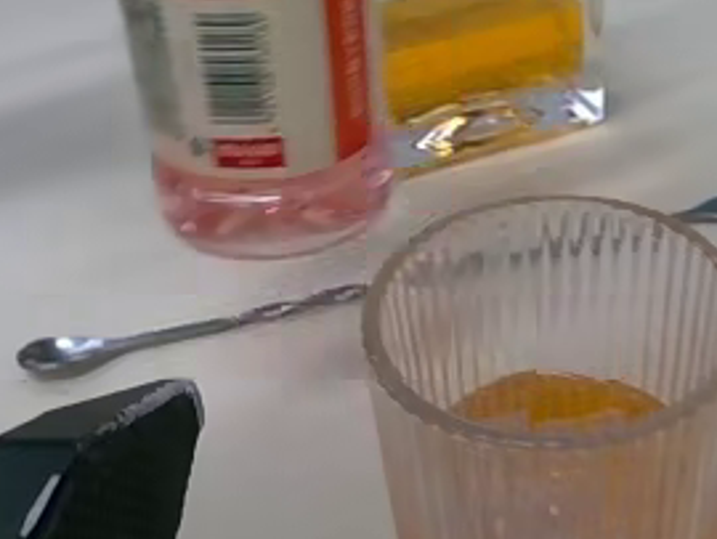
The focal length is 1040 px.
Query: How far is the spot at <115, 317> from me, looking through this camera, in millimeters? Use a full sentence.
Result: The range from the camera to the spot at <115, 317> is 344 mm.
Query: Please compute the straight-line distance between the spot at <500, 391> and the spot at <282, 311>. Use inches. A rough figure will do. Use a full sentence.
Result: Between the spot at <500, 391> and the spot at <282, 311>, the distance is 5 in.
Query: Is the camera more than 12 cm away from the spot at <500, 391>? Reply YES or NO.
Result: YES
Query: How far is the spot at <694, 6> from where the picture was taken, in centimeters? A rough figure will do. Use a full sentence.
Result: From the lens, the spot at <694, 6> is about 47 cm away.
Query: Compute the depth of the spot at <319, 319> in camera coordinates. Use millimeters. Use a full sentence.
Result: Measured from the camera, the spot at <319, 319> is 329 mm away.
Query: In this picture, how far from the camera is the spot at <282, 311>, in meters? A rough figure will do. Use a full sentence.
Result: The spot at <282, 311> sits 0.33 m from the camera.
